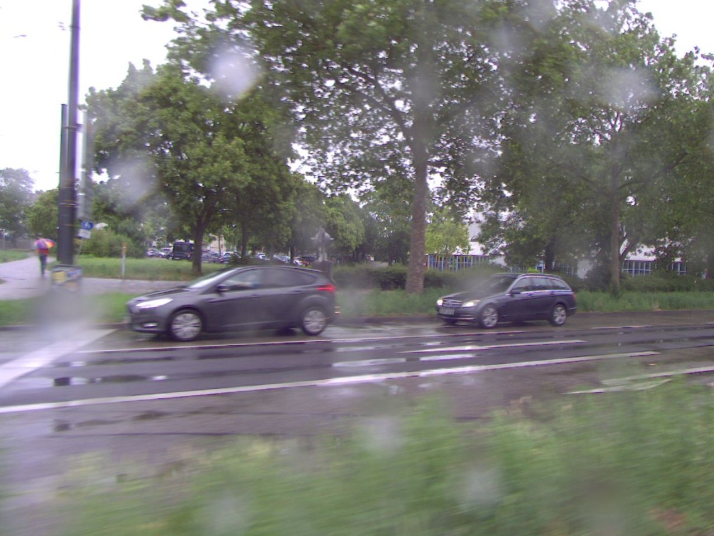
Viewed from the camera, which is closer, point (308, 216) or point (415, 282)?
point (415, 282)

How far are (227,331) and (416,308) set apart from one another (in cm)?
672

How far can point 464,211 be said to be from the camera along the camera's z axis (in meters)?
26.9

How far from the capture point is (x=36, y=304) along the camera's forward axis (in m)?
13.0

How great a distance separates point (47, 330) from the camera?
12.3 meters

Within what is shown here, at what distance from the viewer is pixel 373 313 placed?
51.7 feet

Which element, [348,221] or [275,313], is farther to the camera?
[348,221]

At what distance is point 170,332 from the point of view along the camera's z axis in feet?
34.3

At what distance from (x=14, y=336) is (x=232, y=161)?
988 inches

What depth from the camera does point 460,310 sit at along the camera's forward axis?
14434 millimetres

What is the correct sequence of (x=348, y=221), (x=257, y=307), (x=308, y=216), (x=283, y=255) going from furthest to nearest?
(x=348, y=221)
(x=283, y=255)
(x=308, y=216)
(x=257, y=307)

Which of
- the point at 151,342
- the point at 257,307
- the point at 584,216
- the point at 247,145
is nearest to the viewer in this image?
the point at 151,342

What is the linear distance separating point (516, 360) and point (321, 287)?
4876 mm

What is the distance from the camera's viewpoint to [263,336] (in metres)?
10.9

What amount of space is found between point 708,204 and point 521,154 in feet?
52.1

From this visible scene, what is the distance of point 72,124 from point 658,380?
47.8 ft

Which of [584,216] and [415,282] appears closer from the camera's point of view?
[415,282]

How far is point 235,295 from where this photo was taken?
1099 cm

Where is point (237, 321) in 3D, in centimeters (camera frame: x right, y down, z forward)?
(-233, 102, 1108)

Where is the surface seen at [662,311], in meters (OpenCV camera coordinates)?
(13.84, 1.92, 24.00)

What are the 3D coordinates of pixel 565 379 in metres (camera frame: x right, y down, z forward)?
(2.87, 1.47, 7.38)

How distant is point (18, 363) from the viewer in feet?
24.7

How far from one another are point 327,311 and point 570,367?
5.54 m
